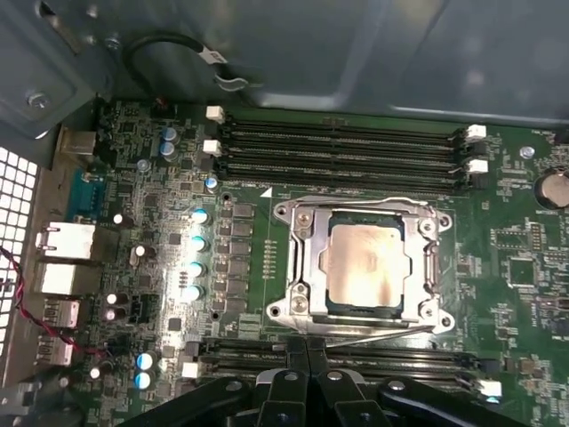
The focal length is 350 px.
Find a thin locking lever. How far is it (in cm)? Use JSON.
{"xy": [374, 338], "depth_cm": 18.9}
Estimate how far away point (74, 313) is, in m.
0.17
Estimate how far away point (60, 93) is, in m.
0.15
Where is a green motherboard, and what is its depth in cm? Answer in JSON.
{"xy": [515, 258], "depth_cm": 20.0}
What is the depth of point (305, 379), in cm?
11.0
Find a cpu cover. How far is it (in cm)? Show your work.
Position in the image: (429, 258)
Endpoints: (287, 270), (437, 273)
Apparent size = √((437 - 287)² + (273 - 270)²) = 150 px
Actual size ≈ 8.2 cm
Distance from the camera = focal length · actual size / apparent size = 350 · 8.2 / 150 = 19.1 cm
